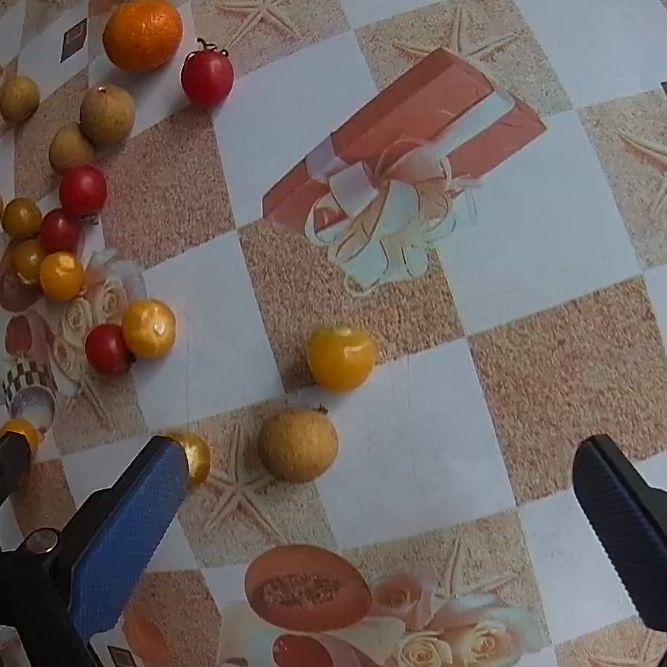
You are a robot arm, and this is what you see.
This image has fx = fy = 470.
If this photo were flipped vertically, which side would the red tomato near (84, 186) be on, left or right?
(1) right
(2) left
2
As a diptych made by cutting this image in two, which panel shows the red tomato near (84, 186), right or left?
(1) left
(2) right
1
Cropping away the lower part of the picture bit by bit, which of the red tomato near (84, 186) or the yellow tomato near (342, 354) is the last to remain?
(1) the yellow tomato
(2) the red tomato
2
